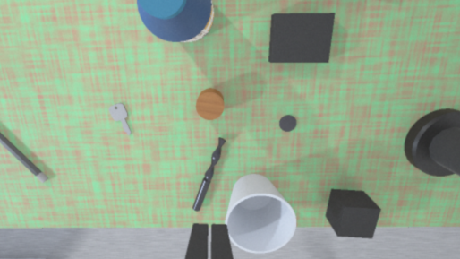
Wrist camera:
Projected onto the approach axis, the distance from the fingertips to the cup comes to 0.260 m.
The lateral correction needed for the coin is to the right.
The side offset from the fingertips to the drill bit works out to 0.006 m left.
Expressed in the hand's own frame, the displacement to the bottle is 0.026 m left, 0.100 m up and 0.099 m forward.
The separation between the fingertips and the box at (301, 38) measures 0.283 m.
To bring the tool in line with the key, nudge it left.
